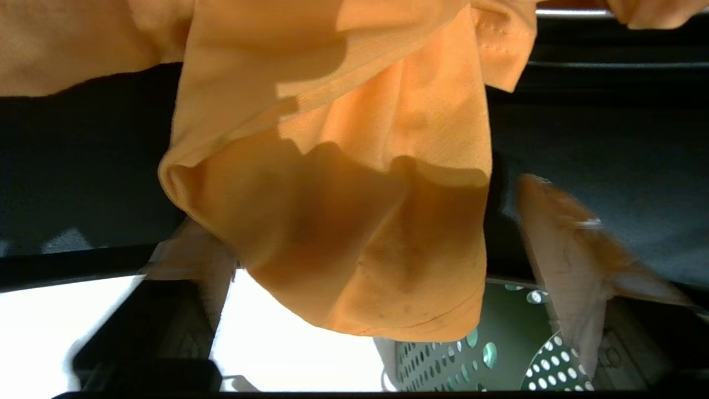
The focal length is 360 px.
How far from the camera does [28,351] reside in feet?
1.426

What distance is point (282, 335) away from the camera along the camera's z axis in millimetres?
534

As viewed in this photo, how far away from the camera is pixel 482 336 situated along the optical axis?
32.0 centimetres

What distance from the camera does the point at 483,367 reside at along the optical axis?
318 millimetres

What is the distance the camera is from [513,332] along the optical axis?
0.284 meters

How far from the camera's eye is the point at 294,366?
1.807 ft

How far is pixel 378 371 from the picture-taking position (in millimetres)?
600

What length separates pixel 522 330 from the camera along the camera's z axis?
279 mm
